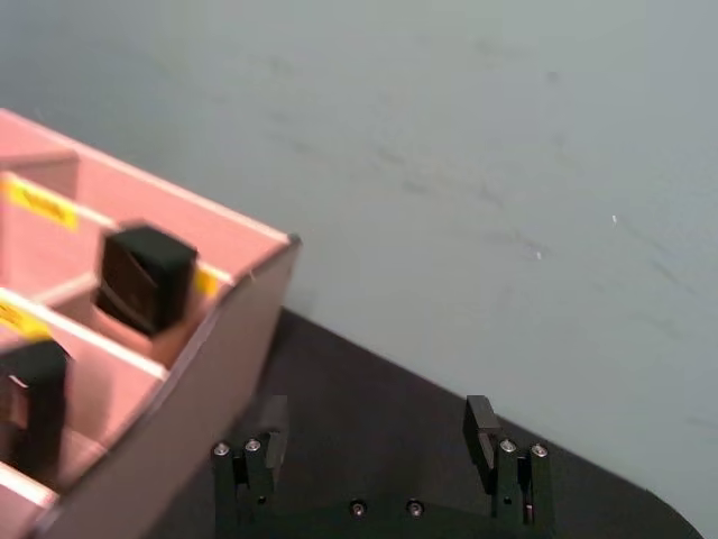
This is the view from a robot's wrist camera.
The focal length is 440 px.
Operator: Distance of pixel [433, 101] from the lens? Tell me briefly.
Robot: From the viewpoint of this photo, pixel [433, 101] is 363 mm away.
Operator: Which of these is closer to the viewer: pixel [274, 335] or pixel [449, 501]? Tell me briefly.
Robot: Of pixel [274, 335] and pixel [449, 501], the one in front from the camera's view is pixel [449, 501].
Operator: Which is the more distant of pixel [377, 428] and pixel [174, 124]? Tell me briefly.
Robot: Between pixel [377, 428] and pixel [174, 124], the more distant from the lens is pixel [174, 124].
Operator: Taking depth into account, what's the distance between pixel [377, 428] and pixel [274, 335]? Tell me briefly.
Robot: The actual distance between pixel [377, 428] and pixel [274, 335] is close to 130 mm.
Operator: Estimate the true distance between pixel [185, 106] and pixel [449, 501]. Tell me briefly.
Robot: Going straight from pixel [185, 106] to pixel [449, 501] covers 424 mm.
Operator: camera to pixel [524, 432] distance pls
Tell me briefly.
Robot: Seen from the camera, pixel [524, 432] lies at a depth of 403 mm.
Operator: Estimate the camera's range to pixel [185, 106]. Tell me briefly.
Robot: The depth of pixel [185, 106] is 439 mm.
